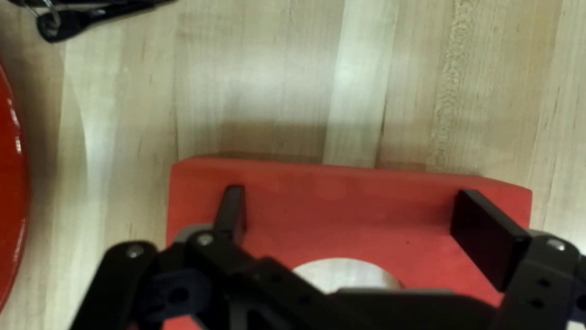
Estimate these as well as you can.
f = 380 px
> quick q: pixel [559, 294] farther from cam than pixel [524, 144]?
no
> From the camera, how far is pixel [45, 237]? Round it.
19 centimeters
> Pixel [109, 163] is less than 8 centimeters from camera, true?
no
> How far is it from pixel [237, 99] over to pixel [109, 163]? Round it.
7 centimeters
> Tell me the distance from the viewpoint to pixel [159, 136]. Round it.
19 centimeters
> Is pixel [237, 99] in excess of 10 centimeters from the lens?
yes
